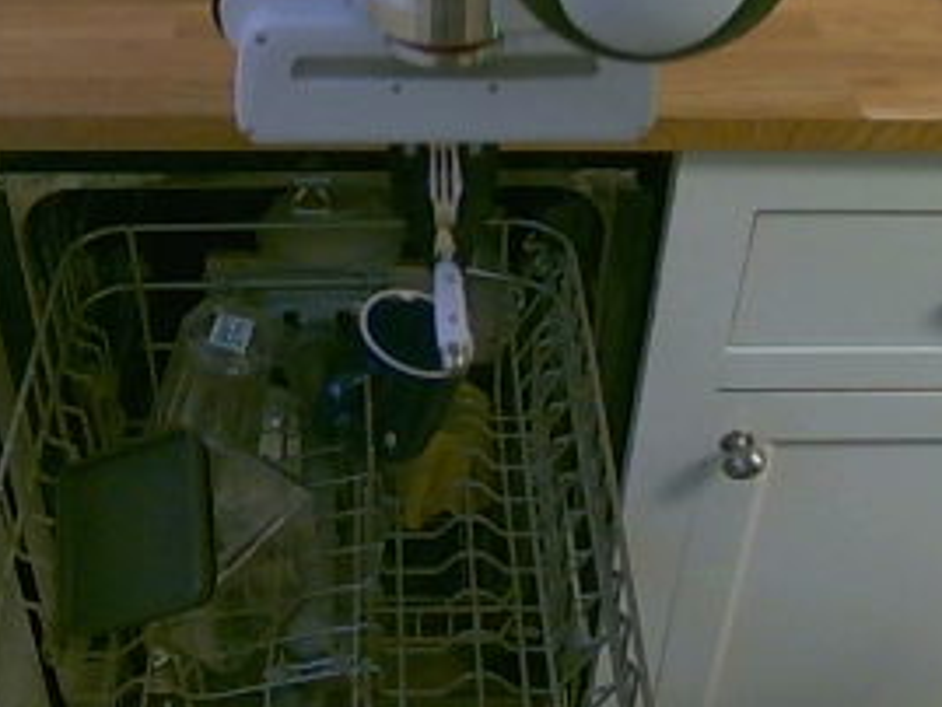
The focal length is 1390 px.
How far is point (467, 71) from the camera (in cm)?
64.7
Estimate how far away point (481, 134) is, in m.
0.671
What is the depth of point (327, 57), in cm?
64.4
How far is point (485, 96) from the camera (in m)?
0.653
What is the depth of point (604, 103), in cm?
65.3
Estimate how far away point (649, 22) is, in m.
0.470
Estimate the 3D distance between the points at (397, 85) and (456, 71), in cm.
2.9
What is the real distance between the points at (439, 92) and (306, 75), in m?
0.063
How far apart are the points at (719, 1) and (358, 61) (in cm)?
21.7
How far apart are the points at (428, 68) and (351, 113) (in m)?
0.045
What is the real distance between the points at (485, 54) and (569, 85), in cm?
4.3
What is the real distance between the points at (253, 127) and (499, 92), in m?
0.119
